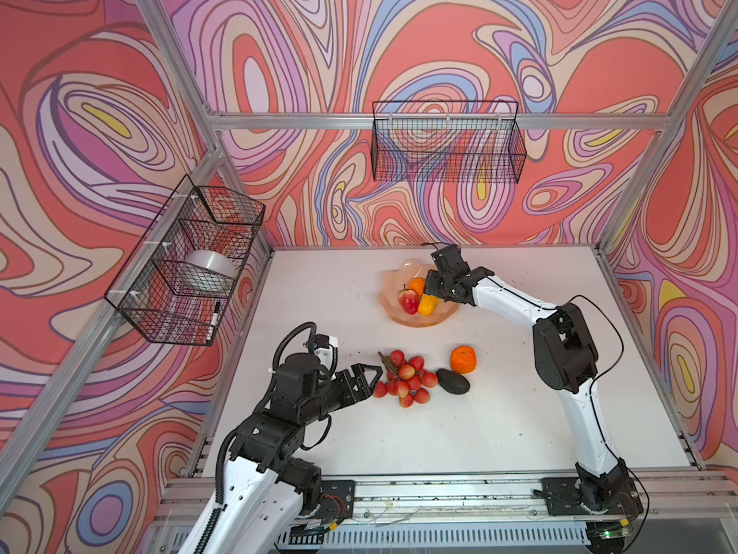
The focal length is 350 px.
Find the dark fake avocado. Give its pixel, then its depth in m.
(456, 384), 0.869 m
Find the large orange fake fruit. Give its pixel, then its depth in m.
(463, 360), 0.897 m
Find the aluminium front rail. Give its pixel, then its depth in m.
(717, 496), 0.766 m
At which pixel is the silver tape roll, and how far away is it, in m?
(206, 269), 0.711 m
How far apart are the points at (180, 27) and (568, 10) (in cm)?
85.1
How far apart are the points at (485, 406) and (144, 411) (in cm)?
74.8
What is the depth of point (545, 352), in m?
0.587
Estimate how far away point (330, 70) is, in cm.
85.7
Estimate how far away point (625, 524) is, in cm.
71.7
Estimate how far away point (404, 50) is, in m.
0.825
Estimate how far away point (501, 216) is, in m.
1.201
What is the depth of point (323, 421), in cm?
62.9
